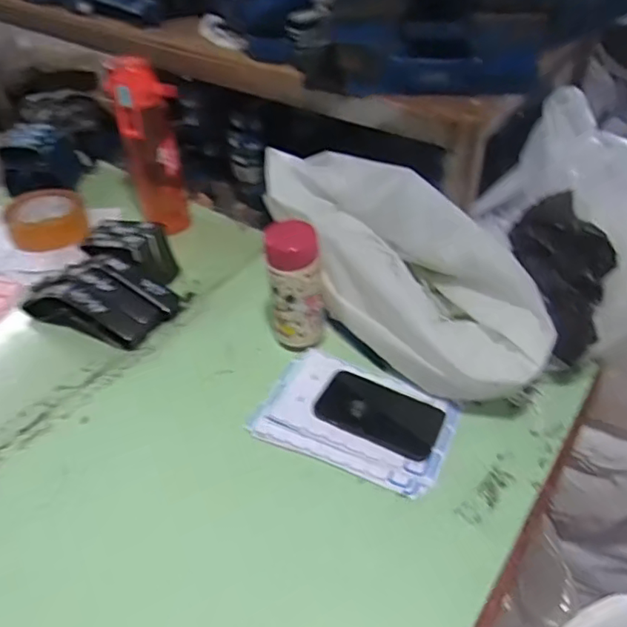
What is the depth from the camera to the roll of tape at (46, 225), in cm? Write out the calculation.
Edges: (3, 219), (88, 219)
Real size across the line of sight ~ 13.9 cm
Size in pixels = 88 - 3 = 85 px
Focal length ~ 560 px
Depth = focal length * real size / size in pixels = 560 * 13.9 / 85 = 91.6 cm
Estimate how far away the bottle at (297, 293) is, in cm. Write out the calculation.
Edges: (290, 219), (298, 350)
Real size across the line of sight ~ 16.3 cm
Size in pixels = sqrt((298 - 290)**2 + (350 - 219)**2) = 131 px
Depth = focal length * real size / size in pixels = 560 * 16.3 / 131 = 69.7 cm
